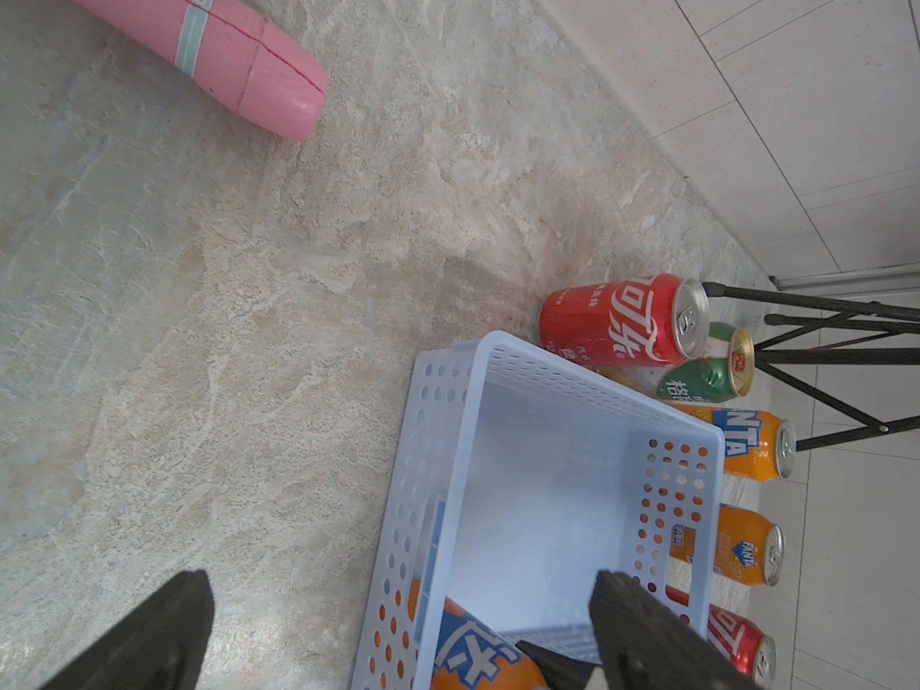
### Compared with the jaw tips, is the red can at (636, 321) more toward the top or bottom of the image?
top

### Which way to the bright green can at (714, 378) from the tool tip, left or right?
right

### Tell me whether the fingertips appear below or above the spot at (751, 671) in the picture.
above

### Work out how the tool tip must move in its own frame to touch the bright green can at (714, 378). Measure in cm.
25 right / 8 down / 22 forward

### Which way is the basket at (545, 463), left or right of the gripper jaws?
right

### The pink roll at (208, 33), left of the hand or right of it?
left

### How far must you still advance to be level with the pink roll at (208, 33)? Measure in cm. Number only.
17

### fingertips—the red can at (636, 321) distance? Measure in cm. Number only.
26

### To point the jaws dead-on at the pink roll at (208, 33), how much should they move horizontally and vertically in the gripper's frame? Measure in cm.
9 left / 12 up

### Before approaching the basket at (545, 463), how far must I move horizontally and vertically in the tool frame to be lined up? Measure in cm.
13 right / 16 down

